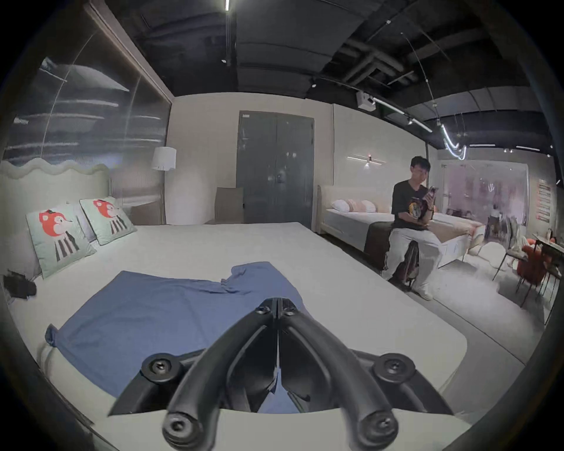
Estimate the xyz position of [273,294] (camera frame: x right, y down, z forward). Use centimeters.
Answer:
(-2.3, 18.8, 43.3)

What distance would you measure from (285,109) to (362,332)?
344.1 centimetres

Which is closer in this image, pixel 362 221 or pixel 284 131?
pixel 362 221

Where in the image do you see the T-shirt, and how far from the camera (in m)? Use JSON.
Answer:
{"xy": [158, 315], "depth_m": 0.296}

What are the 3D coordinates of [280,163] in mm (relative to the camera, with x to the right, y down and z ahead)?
(-37, -1148, 2903)

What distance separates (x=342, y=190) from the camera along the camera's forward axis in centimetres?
304.0

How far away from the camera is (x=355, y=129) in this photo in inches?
119.29

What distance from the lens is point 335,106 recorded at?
111.76 inches

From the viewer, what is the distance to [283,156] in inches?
113.82

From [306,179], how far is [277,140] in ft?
2.990

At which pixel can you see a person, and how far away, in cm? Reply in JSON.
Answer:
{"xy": [411, 226], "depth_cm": 122.9}

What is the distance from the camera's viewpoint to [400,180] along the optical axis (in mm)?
3541

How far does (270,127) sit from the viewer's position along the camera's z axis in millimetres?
2721

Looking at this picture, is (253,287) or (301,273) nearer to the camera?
(253,287)

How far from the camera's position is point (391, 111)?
2.841 meters

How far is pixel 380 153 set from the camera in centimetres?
326.4

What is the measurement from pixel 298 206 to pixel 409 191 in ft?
6.882

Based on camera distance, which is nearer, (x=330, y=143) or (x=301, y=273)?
(x=301, y=273)

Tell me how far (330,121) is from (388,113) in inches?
69.37
